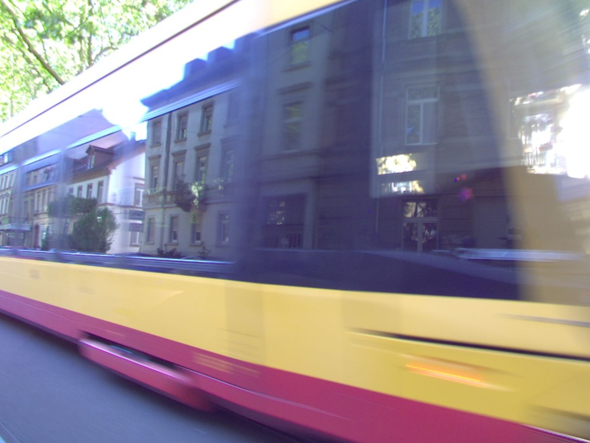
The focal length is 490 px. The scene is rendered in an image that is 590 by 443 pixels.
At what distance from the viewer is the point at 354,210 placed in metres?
2.50

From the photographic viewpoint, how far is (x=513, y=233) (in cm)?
200

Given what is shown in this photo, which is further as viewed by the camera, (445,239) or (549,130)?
(445,239)

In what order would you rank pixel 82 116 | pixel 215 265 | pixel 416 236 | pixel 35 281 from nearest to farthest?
pixel 416 236, pixel 215 265, pixel 82 116, pixel 35 281

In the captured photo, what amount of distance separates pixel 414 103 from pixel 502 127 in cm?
55

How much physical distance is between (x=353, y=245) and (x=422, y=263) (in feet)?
1.36

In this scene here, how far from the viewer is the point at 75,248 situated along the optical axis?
532 centimetres

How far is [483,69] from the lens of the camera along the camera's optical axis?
2.04 metres

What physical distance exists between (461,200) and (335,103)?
2.72 feet

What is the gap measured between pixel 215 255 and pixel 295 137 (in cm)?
266

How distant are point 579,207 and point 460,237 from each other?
477mm

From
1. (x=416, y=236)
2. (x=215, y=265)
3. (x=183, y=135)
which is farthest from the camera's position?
(x=183, y=135)

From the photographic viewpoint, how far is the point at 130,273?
4234 mm

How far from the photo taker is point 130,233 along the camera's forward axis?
455 cm

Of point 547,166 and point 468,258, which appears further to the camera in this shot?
point 468,258

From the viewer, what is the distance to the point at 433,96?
2474 millimetres

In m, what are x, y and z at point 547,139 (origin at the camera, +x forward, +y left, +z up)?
(1.99, -1.04, 0.33)

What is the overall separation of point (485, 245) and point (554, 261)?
27 cm

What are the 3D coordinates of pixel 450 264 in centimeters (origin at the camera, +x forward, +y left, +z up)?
(214, -69, -18)

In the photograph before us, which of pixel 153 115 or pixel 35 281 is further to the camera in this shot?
pixel 35 281

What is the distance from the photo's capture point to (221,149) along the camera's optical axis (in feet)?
23.2

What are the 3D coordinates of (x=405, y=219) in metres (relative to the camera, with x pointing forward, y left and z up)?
(2.32, -0.53, 0.01)

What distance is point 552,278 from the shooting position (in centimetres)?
202
